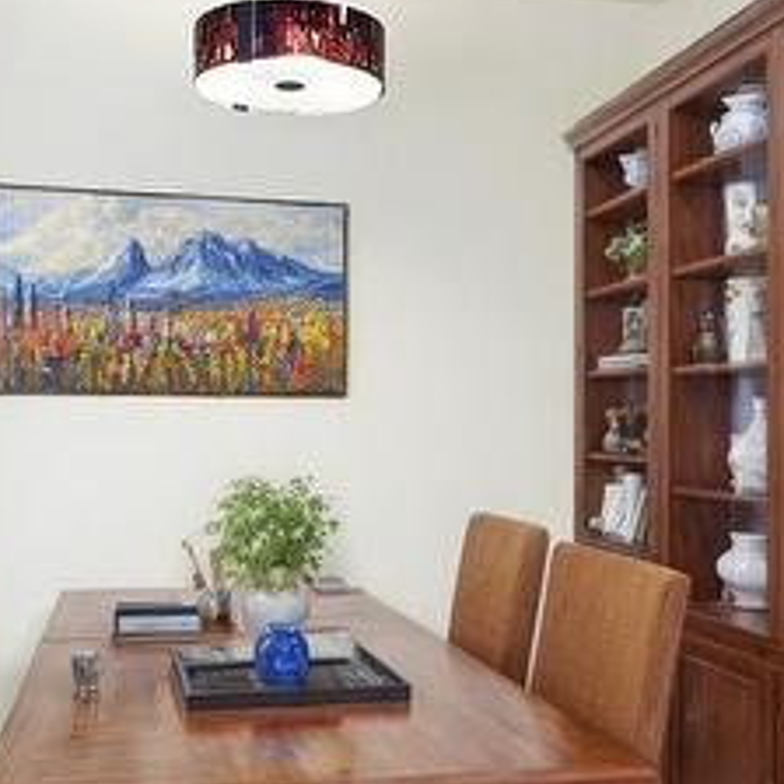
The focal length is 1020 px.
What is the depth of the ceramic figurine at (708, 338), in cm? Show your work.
Edge pixels: (704, 307), (708, 364)
Actual span ~ 17.3 cm
Apparent span = sqrt((708 - 704)**2 + (364 - 307)**2) = 57 px
Distance from the camera = focal length * actual span / apparent span = 1020 * 17.3 / 57 = 309.6 cm
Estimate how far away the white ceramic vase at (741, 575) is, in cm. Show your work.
Edge pixels: (741, 530), (741, 609)
Actual span ~ 22.2 cm
Apparent span = 609 - 530 = 79 px
Distance from the camera = focal length * actual span / apparent span = 1020 * 22.2 / 79 = 286.6 cm
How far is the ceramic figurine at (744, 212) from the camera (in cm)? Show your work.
Edge pixels: (743, 179), (746, 252)
Actual span ~ 20.4 cm
Apparent span = sqrt((746 - 743)**2 + (252 - 179)**2) = 73 px
Distance from the camera = focal length * actual span / apparent span = 1020 * 20.4 / 73 = 285.0 cm
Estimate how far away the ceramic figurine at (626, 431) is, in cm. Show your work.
Edge pixels: (626, 401), (626, 454)
Actual span ~ 18.5 cm
Apparent span = 454 - 401 = 53 px
Distance from the camera = focal length * actual span / apparent span = 1020 * 18.5 / 53 = 356.0 cm
